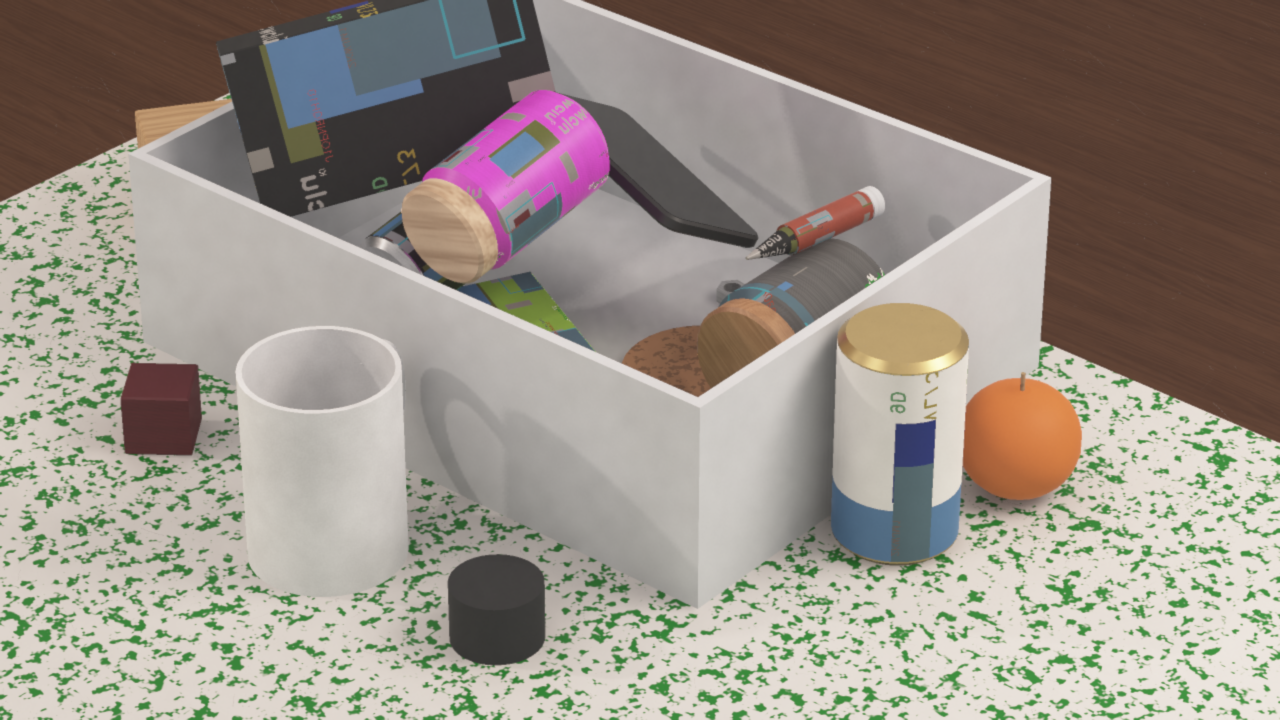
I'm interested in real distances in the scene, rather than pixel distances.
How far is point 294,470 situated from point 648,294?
0.349 m

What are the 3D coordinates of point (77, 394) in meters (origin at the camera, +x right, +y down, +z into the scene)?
(-0.308, 0.019, 2.064)

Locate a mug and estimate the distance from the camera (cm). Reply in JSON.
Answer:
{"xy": [323, 460], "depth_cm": 185.8}

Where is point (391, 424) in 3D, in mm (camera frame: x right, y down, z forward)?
(-124, 32, 1873)

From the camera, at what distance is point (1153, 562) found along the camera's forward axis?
6.327ft

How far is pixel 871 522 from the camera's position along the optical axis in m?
1.911

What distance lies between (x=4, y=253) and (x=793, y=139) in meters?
0.466

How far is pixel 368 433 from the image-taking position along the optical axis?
186.1 centimetres

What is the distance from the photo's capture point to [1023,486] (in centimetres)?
195.0

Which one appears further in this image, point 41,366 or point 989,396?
point 41,366

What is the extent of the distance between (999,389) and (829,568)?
0.436ft

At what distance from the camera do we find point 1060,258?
3.410 m

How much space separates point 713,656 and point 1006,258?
302 millimetres

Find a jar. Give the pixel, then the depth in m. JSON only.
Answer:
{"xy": [506, 186], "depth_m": 1.978}

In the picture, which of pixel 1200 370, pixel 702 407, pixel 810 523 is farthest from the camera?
pixel 1200 370

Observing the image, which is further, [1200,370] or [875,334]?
[1200,370]

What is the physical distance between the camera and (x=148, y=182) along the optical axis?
2046 mm

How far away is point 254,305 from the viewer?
203.0cm

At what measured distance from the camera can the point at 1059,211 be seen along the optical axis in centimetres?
348.4
